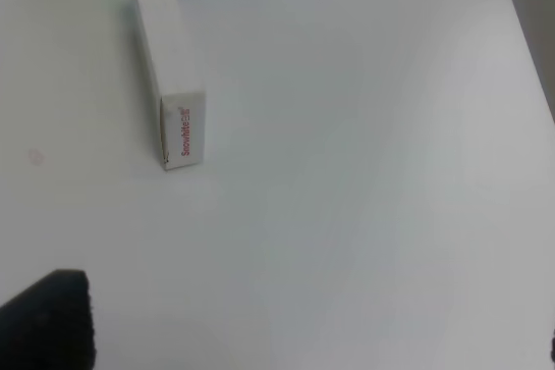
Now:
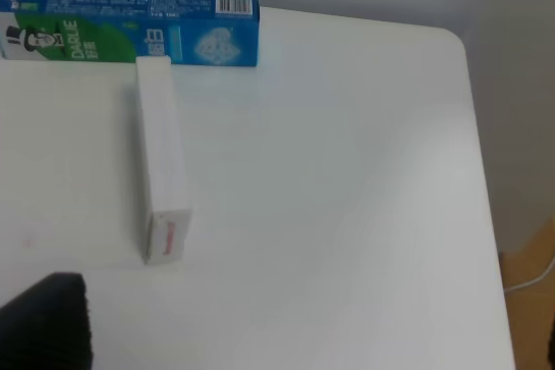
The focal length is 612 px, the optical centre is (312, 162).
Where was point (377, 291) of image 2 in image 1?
[423, 172]
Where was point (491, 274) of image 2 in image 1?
[549, 143]
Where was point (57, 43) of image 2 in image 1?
out of view
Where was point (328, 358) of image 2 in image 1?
[377, 244]
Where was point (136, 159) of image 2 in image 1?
[143, 71]
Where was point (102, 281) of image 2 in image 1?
[119, 192]
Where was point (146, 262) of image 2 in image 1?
[165, 168]
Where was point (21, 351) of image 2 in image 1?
on the gripper
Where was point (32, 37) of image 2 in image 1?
out of view
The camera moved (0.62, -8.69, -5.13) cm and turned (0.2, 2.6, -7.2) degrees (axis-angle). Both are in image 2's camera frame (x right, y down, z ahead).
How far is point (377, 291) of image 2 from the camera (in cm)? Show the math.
Match in image 1: (423, 172)
Lens distortion: small
With the camera's turn undone = (423, 172) rotated by (-0.2, -2.6, 7.2) degrees = (392, 186)
Shift in y = 186 - 291 = -105 px
Pixels from centre = 186 - 162 = 24 px
Depth = (focal length * move down - pixels from centre * move ahead) / shift = (612 * (-8.69) - 24 * (-5.13)) / (-105) = (-5318.28 - (-123.12)) / (-105) = -5195.16 / (-105) = 49.5 cm
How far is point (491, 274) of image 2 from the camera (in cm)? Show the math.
Match in image 1: (549, 143)
Lens distortion: small
With the camera's turn undone = (549, 143) rotated by (-0.2, -2.6, 7.2) degrees = (518, 173)
Shift in y = 173 - 274 = -101 px
Pixels from centre = 173 - 162 = 11 px
Depth = (focal length * move down - pixels from centre * move ahead) / shift = (612 * (-8.69) - 11 * (-5.13)) / (-101) = (-5318.28 - (-56.43)) / (-101) = -5261.85 / (-101) = 52.1 cm
